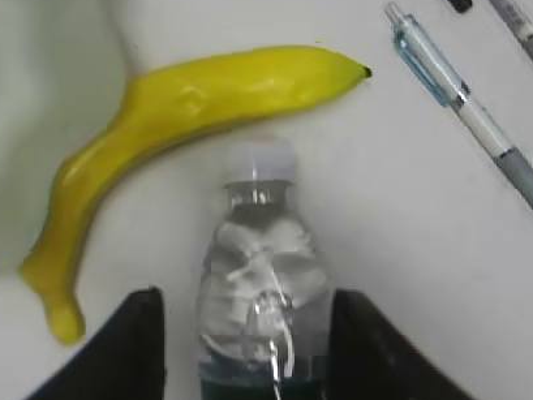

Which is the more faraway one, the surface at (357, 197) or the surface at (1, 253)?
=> the surface at (357, 197)
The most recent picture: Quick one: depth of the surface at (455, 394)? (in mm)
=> ~87mm
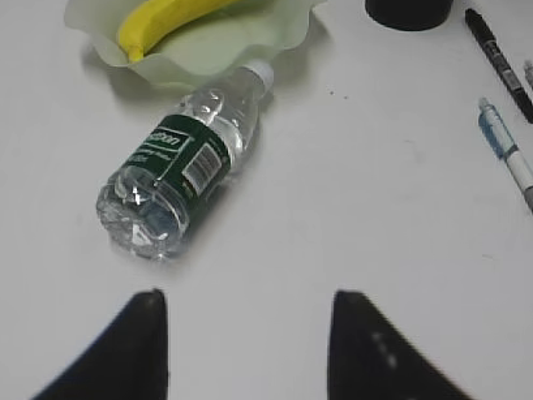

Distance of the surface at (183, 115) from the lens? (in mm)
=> ~419mm
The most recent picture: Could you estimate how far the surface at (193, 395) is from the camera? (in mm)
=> ~360mm
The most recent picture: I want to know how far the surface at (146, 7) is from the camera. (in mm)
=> ~536mm
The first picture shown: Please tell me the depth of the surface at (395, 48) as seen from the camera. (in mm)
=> ~314mm
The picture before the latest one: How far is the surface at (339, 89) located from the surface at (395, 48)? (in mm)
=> ~44mm
